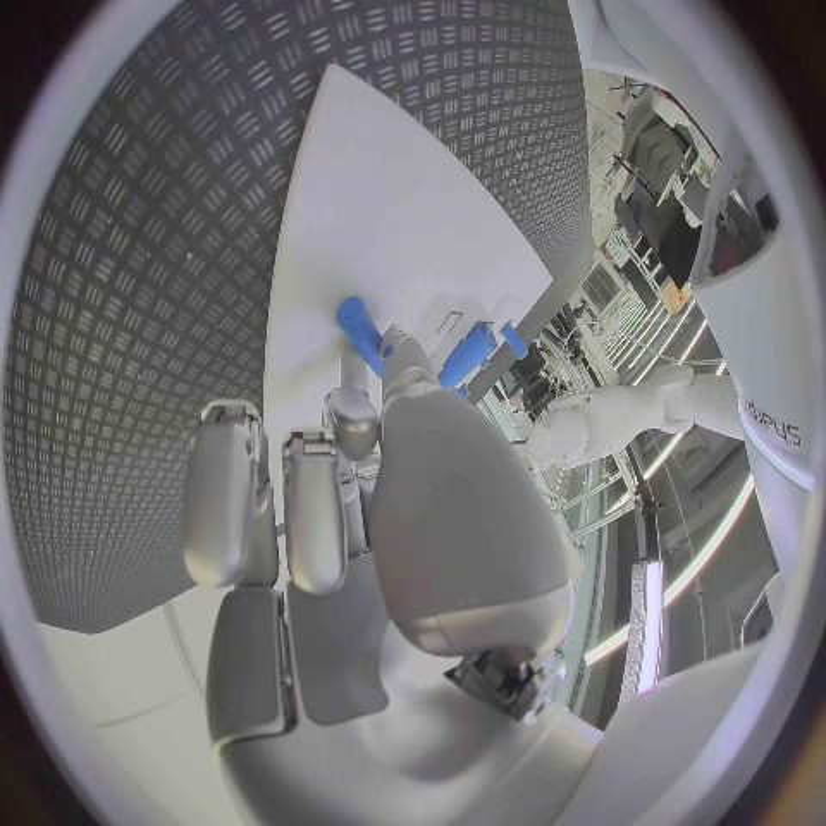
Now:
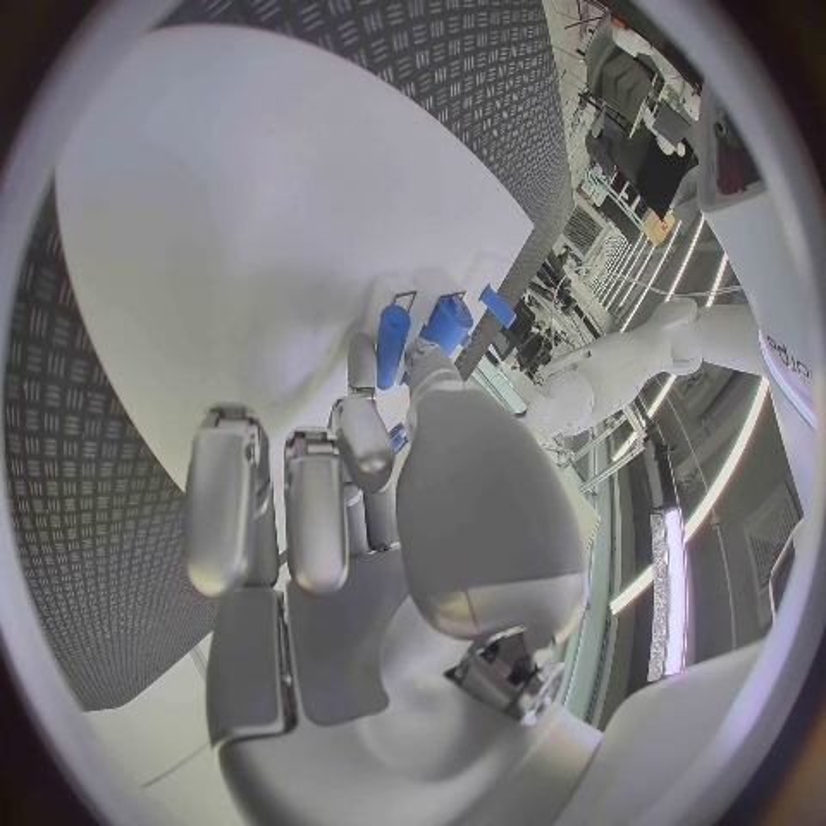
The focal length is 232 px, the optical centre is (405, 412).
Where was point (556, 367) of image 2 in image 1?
[557, 406]
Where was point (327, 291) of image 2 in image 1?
[409, 295]
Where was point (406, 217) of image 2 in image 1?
[465, 260]
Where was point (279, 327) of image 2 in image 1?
[376, 309]
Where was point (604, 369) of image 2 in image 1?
[600, 415]
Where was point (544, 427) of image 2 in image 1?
[539, 458]
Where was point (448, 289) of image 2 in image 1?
[482, 317]
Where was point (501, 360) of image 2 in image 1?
[507, 398]
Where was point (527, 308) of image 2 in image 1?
[538, 353]
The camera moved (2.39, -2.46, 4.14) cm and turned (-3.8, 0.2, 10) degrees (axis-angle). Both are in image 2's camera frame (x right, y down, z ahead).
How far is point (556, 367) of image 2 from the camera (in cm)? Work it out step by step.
Same point in image 1: (557, 406)
Lens distortion: too large to triangulate
Estimated depth ≈ 36.4 cm
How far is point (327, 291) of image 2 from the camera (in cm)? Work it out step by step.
Same point in image 1: (409, 295)
Lens distortion: too large to triangulate
Estimated depth ≈ 9.0 cm
